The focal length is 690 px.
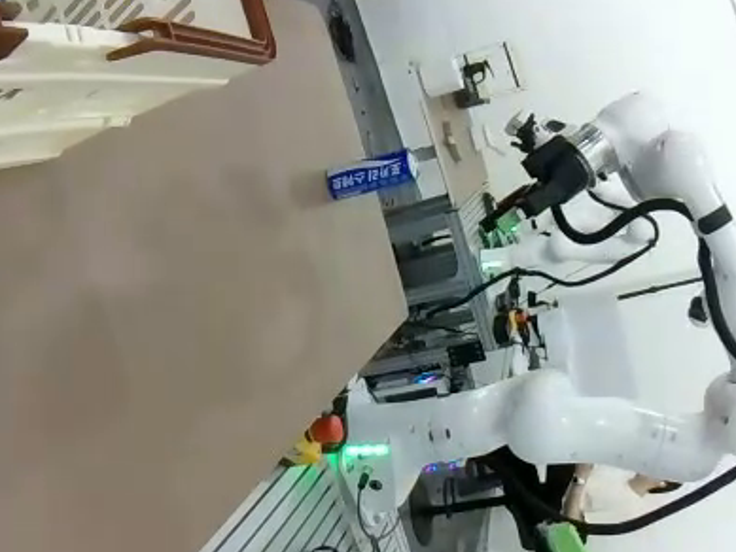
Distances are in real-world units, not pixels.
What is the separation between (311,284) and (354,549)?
49.1cm

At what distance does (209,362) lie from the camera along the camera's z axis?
2.091 ft

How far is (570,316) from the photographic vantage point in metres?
2.979

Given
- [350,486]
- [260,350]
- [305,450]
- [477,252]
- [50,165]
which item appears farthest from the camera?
[477,252]

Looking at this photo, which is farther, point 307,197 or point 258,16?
point 307,197

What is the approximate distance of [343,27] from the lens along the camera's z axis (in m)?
4.616

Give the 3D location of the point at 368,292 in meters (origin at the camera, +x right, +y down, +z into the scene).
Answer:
(0.000, 0.025, 1.086)

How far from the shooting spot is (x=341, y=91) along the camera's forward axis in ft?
3.920

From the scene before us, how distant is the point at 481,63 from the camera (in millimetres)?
2726

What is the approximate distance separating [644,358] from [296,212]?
3.919 meters

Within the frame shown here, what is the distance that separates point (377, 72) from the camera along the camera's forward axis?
4631 mm

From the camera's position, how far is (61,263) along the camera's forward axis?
0.483m

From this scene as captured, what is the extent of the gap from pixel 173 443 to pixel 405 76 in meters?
4.297

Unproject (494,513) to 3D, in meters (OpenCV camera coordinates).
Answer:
(0.794, 1.435, 3.972)

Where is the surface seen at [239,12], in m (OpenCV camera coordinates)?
(-0.080, -0.171, 0.414)

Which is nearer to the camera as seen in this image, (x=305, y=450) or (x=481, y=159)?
(x=305, y=450)

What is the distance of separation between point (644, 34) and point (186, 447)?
4194mm

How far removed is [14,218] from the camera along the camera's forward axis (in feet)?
1.459

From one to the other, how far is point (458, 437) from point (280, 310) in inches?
17.23

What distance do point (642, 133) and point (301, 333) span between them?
23.29 inches

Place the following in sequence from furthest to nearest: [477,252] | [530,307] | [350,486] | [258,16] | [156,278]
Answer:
[530,307] → [477,252] → [350,486] → [156,278] → [258,16]

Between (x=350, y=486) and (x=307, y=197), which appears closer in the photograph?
(x=307, y=197)

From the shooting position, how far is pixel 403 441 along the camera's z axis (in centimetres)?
110.3
